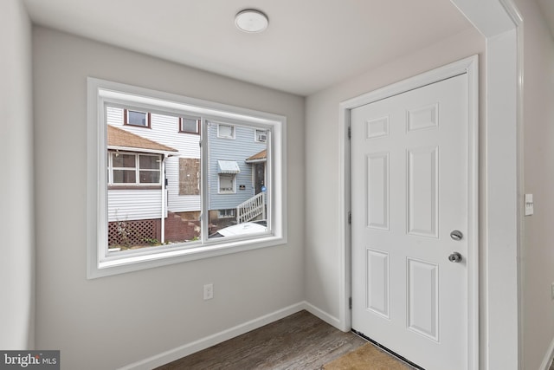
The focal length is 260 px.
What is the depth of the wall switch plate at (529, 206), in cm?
143.8
